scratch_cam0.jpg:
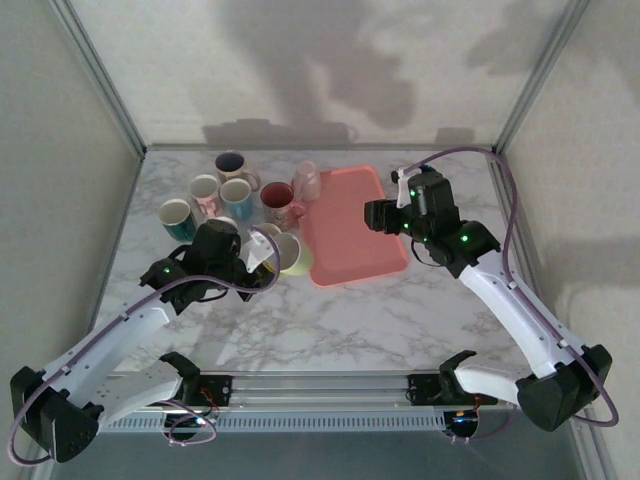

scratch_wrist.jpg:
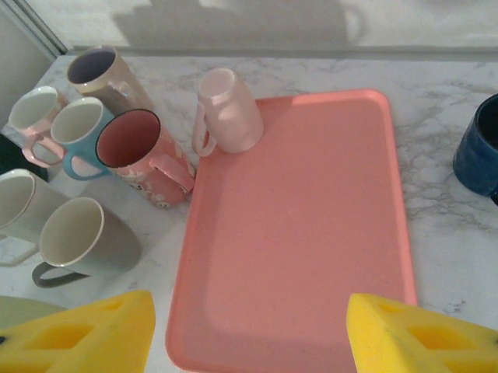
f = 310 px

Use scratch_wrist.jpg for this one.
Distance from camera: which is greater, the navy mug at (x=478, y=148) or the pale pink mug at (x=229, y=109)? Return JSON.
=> {"value": "pale pink mug"}
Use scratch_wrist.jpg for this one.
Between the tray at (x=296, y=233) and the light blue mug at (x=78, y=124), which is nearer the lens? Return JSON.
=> {"value": "tray"}
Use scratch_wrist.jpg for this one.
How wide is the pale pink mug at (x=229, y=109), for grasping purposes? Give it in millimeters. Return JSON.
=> {"value_mm": 89}
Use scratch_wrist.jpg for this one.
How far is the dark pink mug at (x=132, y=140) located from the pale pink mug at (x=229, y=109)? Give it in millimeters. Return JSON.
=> {"value_mm": 140}
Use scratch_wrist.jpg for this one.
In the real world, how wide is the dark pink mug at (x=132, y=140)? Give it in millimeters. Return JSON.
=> {"value_mm": 76}
